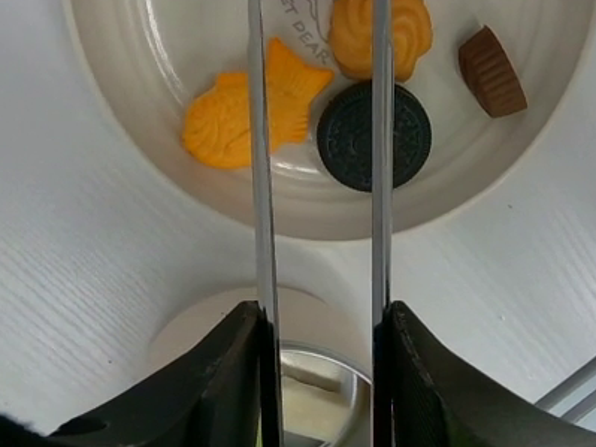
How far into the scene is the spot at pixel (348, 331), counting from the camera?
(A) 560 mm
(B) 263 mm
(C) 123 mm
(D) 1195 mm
(B)
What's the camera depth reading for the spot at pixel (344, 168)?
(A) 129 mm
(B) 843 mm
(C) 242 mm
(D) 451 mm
(C)
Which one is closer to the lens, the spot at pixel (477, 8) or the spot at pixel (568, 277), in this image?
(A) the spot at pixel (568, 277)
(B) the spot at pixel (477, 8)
(B)
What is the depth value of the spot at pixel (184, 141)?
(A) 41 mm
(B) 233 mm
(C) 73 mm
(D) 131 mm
(B)
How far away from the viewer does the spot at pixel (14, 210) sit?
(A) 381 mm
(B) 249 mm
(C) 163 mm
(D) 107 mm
(B)
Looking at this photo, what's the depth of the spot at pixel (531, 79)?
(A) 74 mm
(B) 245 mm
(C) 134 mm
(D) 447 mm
(B)
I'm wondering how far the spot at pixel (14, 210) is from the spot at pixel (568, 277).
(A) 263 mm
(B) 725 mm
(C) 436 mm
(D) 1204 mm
(A)
